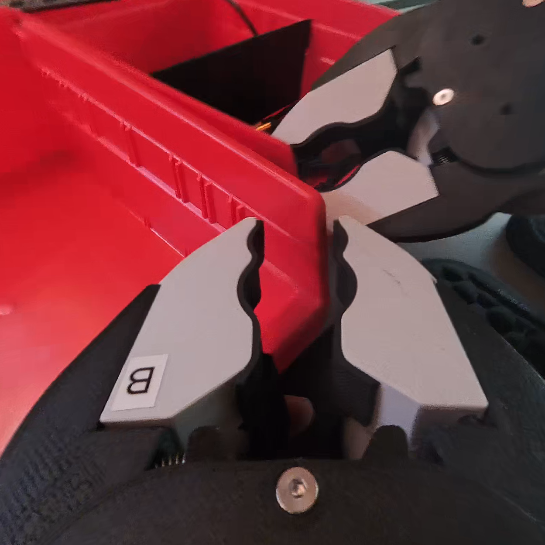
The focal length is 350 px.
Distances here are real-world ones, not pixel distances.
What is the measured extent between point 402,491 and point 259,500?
20 millimetres

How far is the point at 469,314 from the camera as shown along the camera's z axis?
0.265 feet

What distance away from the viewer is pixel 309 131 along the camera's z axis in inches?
6.27

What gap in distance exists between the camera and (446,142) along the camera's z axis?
0.404ft

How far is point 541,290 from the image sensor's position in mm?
223

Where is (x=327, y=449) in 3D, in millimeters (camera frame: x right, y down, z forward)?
(26, 75, 155)

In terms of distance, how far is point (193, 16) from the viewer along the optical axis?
350 mm

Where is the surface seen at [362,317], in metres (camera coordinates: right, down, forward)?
(0.022, 0.010, 0.082)

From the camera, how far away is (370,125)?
0.146 m

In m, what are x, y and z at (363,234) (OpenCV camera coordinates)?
(0.031, -0.013, 0.111)

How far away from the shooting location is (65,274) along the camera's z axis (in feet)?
0.765

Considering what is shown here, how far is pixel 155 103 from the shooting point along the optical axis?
0.169 m

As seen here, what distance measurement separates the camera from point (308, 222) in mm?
135
